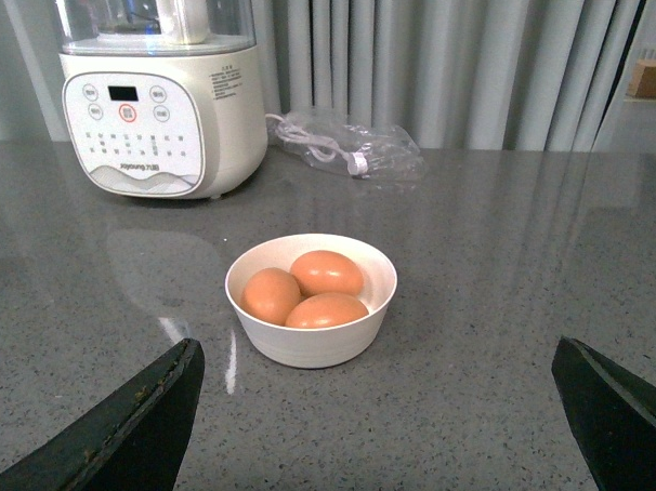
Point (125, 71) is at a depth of 43 centimeters.
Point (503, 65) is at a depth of 65 centimeters.
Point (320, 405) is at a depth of 26 centimeters.
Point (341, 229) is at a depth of 47 centimeters.
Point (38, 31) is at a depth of 68 centimeters.
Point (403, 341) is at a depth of 31 centimeters.
